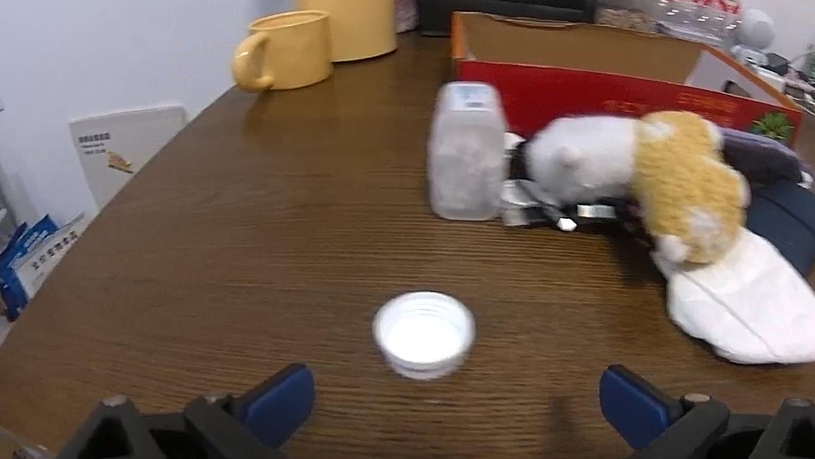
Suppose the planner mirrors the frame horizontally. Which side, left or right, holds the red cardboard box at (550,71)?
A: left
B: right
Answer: A
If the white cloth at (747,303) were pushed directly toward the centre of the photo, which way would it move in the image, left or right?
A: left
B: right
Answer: A
